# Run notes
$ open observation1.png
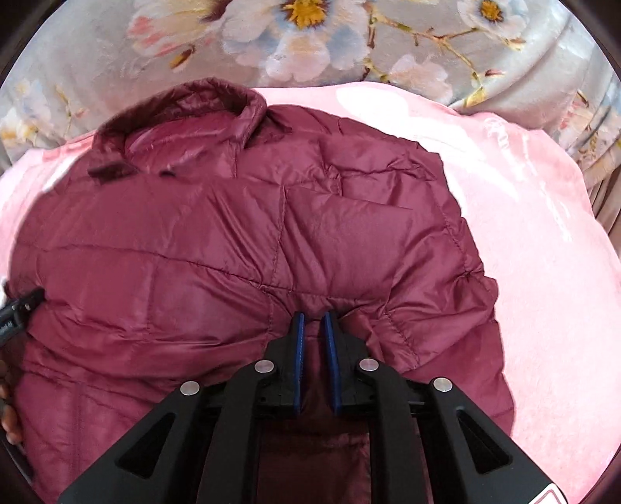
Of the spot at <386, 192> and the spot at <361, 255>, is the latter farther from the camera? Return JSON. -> {"value": false}
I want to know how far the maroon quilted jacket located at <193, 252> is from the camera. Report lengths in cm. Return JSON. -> {"value_cm": 11.8}
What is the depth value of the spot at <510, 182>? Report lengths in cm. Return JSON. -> {"value_cm": 21.2}
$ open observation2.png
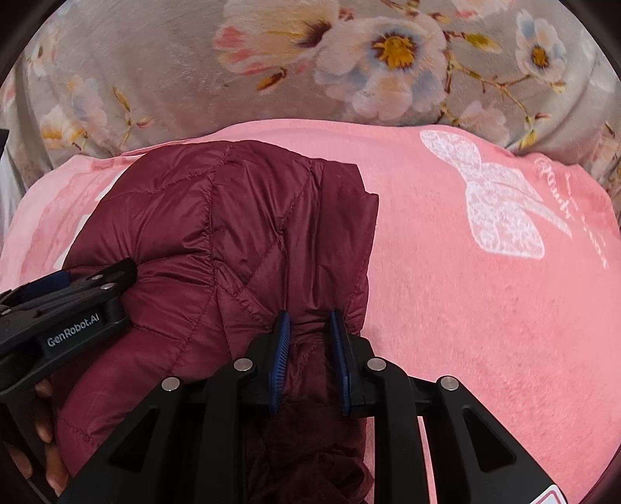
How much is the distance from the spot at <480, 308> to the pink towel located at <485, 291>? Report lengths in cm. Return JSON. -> {"value_cm": 1.9}
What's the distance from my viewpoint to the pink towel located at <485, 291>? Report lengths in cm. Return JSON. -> {"value_cm": 15.3}
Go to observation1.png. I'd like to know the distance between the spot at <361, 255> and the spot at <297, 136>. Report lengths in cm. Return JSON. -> {"value_cm": 11.4}
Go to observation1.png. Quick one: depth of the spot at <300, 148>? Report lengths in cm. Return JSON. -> {"value_cm": 15.6}
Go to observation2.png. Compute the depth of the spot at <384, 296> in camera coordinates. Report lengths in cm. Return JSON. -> {"value_cm": 16.1}
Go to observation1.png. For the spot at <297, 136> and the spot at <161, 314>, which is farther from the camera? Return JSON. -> {"value": "spot at <297, 136>"}
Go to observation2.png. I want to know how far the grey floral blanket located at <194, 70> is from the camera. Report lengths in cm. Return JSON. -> {"value_cm": 24.3}
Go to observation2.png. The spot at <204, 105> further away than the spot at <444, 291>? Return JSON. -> {"value": true}
